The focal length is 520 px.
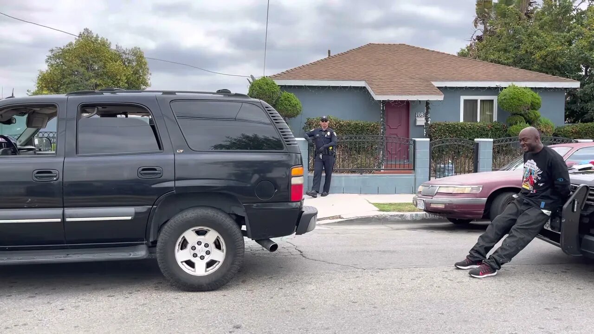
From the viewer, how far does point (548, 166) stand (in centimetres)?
532

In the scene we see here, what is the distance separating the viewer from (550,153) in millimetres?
5363

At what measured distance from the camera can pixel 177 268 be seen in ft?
16.1

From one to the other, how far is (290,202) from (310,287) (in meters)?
0.88

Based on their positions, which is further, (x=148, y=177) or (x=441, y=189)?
(x=441, y=189)

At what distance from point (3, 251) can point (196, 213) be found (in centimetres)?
177

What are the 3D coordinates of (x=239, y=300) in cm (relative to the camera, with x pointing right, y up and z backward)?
(-53, -123, -481)

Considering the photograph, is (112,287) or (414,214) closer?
(112,287)

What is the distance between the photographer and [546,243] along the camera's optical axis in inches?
285

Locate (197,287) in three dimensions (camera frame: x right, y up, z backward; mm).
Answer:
(-947, -1155, -4977)

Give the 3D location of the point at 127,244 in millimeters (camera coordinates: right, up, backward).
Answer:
(-1614, -742, -4969)

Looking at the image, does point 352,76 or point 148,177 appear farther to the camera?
point 352,76

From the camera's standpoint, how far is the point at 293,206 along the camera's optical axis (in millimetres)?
5164

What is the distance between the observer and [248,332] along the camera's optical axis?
402cm

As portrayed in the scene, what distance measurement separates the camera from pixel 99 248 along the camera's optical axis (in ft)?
16.1

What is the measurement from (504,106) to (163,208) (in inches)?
576

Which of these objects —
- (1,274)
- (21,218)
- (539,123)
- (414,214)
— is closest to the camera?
(21,218)

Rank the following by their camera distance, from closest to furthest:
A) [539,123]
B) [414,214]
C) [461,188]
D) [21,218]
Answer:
1. [21,218]
2. [461,188]
3. [414,214]
4. [539,123]

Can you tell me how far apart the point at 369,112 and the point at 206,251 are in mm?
13468

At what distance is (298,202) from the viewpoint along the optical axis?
205 inches

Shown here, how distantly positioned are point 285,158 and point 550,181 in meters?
2.74

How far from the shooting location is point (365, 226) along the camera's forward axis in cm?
930

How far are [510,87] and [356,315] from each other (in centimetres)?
1465
